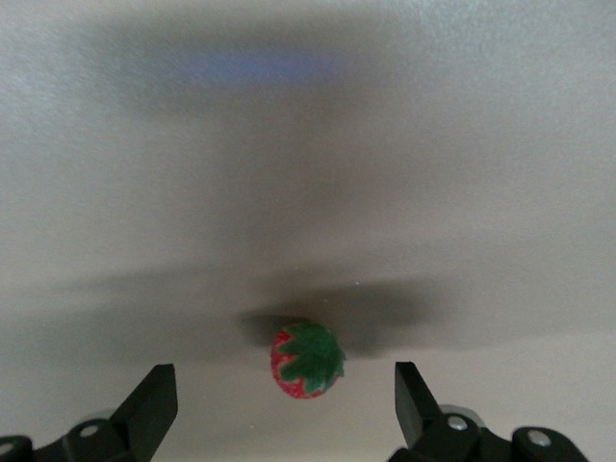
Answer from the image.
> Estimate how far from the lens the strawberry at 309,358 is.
15.5 cm
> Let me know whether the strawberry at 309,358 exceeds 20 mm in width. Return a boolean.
True
